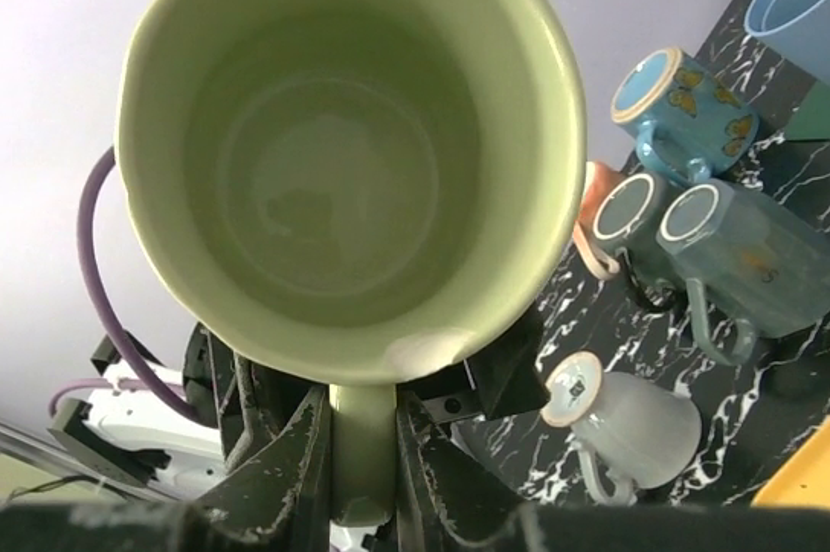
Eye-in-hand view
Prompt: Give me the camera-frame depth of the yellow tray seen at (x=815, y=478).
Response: 14.3 inches, roughly.

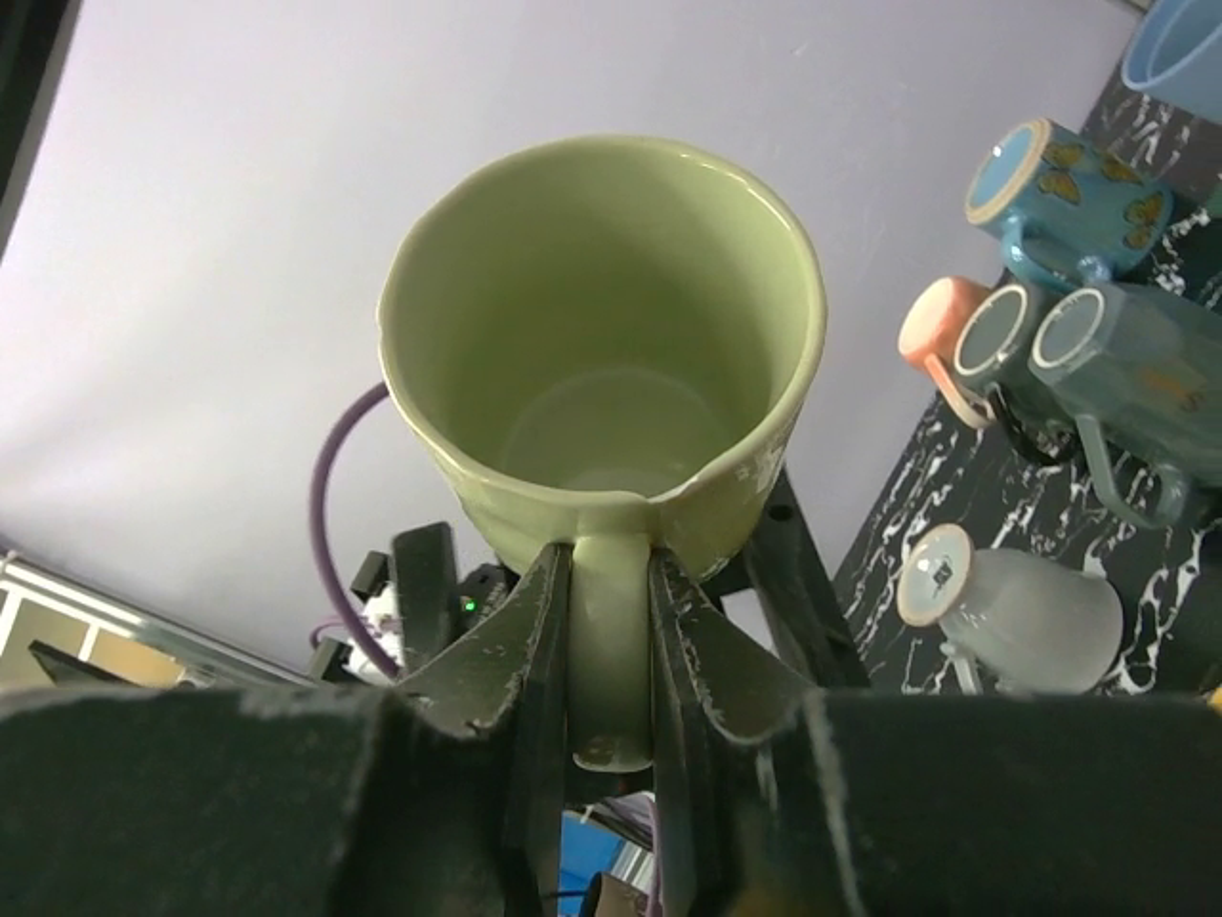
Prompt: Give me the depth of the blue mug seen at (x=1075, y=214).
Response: 20.8 inches, roughly.

